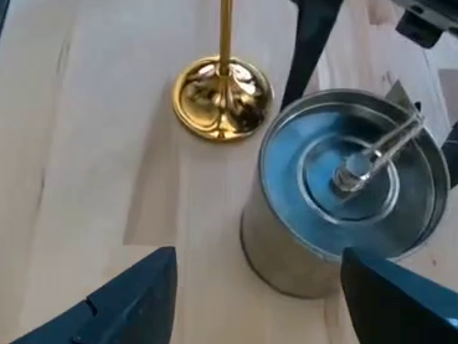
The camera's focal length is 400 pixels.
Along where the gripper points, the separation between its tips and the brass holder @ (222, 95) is 16.6 centimetres.
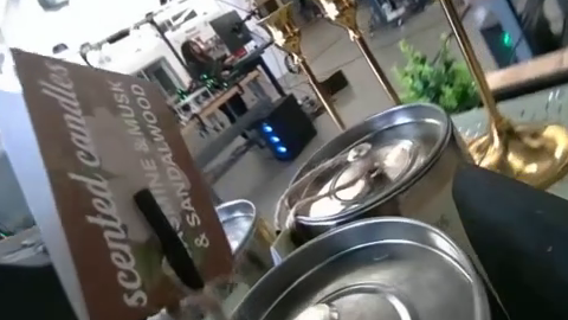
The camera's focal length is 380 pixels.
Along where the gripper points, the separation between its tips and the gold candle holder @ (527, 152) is 11.3 centimetres.
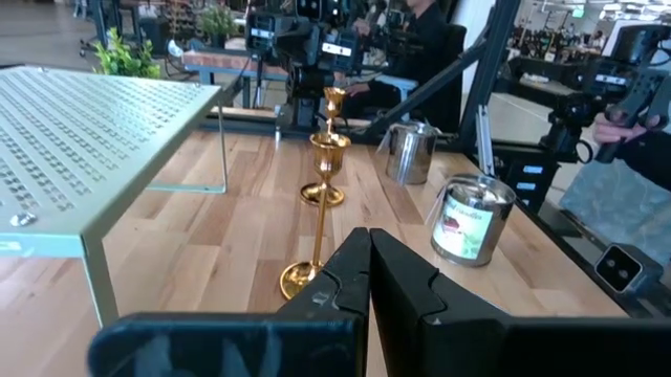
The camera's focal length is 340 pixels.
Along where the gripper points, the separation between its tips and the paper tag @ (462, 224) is 26.0 centimetres.
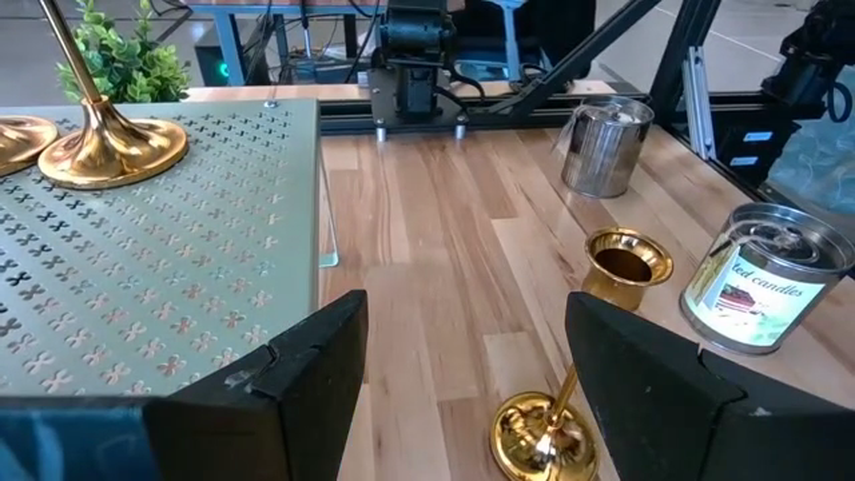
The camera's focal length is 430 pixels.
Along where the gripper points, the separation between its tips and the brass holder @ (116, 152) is 11.7 centimetres.
